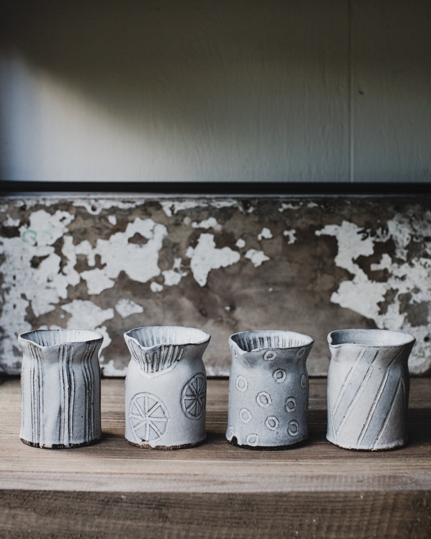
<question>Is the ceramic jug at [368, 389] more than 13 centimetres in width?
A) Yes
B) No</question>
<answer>B</answer>
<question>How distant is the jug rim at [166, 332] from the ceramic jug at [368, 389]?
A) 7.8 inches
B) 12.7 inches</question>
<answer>A</answer>
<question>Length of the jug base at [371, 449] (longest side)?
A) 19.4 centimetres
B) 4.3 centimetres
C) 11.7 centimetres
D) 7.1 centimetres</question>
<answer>D</answer>
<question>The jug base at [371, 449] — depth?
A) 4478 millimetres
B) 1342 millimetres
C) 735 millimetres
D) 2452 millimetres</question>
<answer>C</answer>
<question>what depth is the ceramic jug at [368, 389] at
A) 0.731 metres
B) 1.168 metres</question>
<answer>A</answer>
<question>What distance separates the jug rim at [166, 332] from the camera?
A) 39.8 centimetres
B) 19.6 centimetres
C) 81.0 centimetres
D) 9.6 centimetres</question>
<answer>C</answer>
